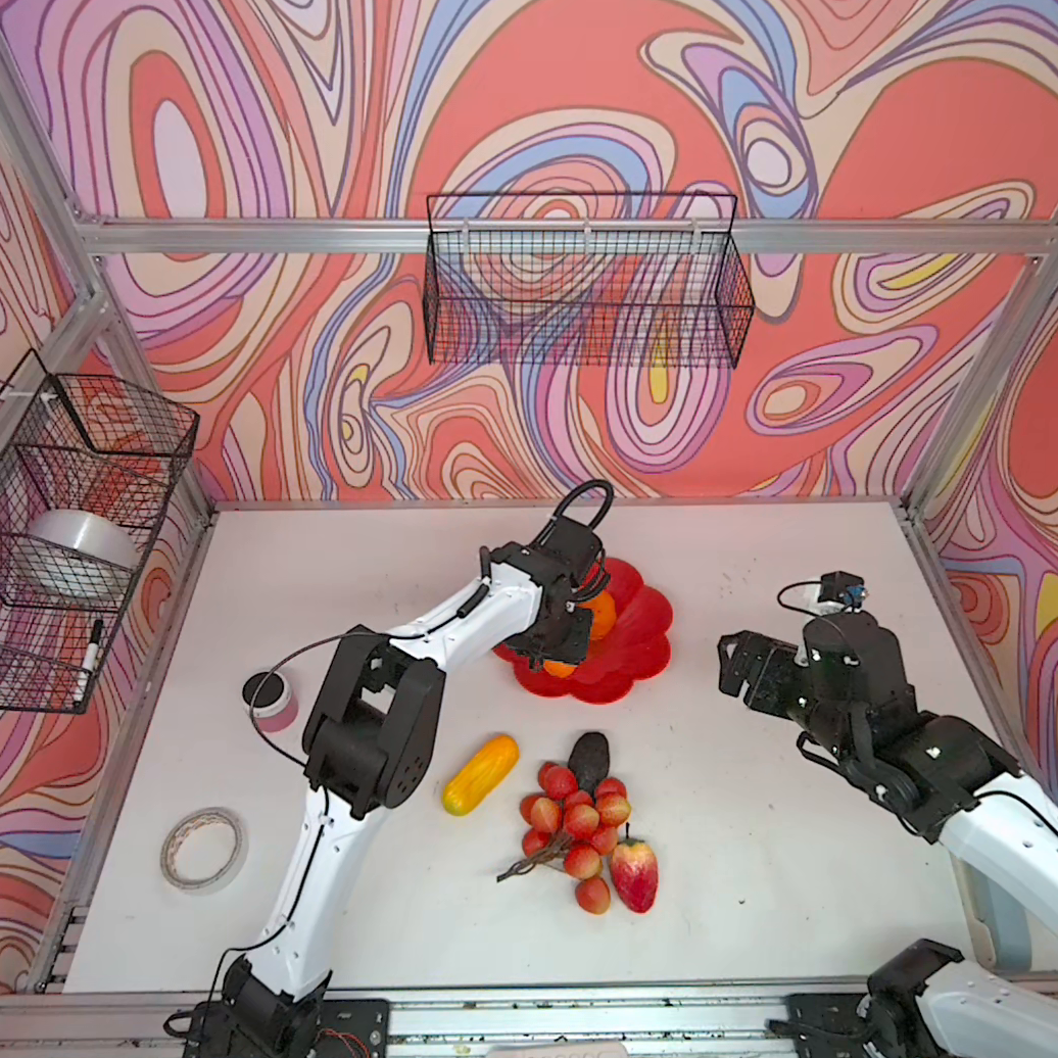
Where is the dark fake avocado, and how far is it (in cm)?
(589, 758), 90.6 cm
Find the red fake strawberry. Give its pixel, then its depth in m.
(634, 866), 0.817 m
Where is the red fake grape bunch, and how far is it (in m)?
(568, 826), 0.811 m
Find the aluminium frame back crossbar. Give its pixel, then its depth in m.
(91, 235), 0.907 m
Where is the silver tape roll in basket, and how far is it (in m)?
(68, 555), 0.712 m
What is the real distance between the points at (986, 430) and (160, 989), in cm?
128.7
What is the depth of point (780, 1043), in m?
0.759
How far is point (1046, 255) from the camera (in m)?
0.933
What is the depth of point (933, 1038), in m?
0.636
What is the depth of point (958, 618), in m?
1.150
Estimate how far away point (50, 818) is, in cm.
88.3
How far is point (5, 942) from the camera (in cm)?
79.4
